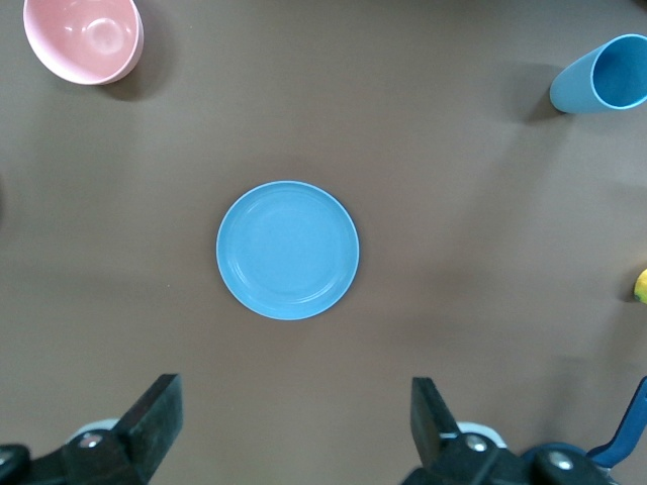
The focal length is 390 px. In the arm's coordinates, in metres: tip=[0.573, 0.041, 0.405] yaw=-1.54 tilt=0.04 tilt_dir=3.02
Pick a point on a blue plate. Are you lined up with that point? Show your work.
Blue plate: at (288, 243)
Where the gripper would land: (317, 241)
Gap right in the picture ≈ -0.041 m
Gap up in the picture ≈ -0.001 m
Picture right, in the arm's axes = (cos(yaw), sin(yaw)) = (cos(-1.54), sin(-1.54)) = (0.031, -1.000)
Picture up, in the arm's axes = (-sin(yaw), cos(yaw)) = (1.000, 0.031)
Move = gap right · picture right + gap up · picture up = -0.041 · (0.031, -1.000) + (-0.001) · (1.000, 0.031) = (-0.002, 0.041) m
Target = tip + move = (0.573, 0.041) + (-0.002, 0.041) = (0.571, 0.082) m
Distance to move = √((-0.002)² + 0.041²) = 0.041 m
Lined up (within 0.02 m)? 0.041 ≥ 0.02, so no
